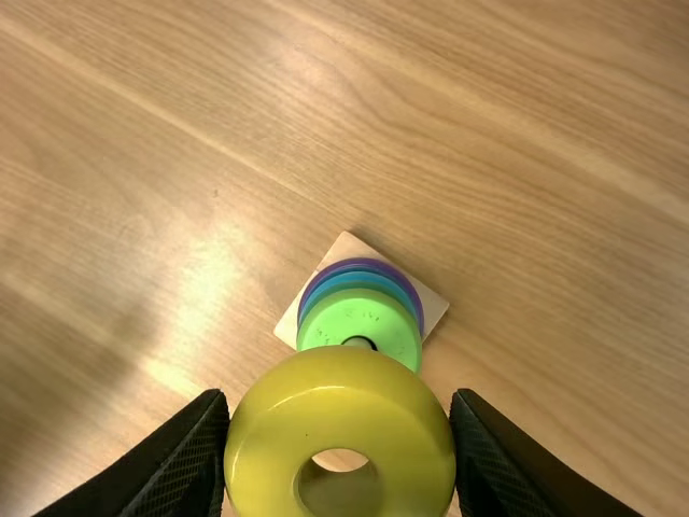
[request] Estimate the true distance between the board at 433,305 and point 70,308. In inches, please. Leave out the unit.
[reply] 10.3
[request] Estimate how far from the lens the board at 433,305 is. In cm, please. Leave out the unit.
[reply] 26.8
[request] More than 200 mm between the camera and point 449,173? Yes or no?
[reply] Yes
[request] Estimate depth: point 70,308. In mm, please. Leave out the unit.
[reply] 307
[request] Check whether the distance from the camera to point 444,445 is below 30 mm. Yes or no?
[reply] No
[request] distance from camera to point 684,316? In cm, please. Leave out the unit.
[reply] 27.5
